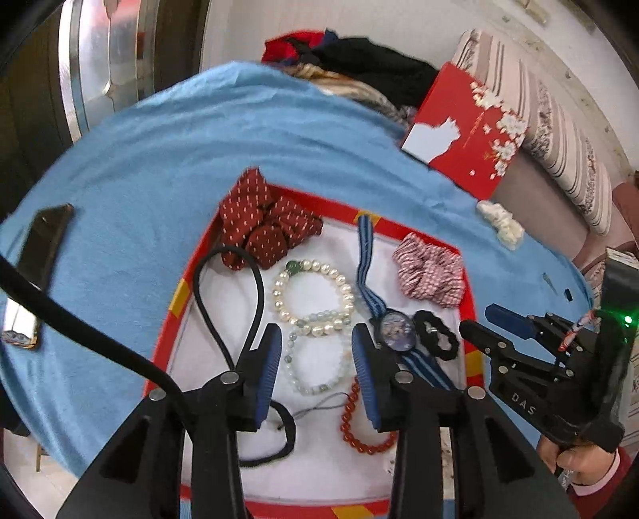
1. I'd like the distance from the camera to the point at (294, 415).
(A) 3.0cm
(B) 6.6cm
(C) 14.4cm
C
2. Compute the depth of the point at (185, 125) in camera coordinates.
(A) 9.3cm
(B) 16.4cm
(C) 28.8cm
C
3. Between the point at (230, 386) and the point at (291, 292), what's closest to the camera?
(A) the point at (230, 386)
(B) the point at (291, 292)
A
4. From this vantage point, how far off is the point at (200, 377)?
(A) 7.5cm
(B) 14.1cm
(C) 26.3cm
B
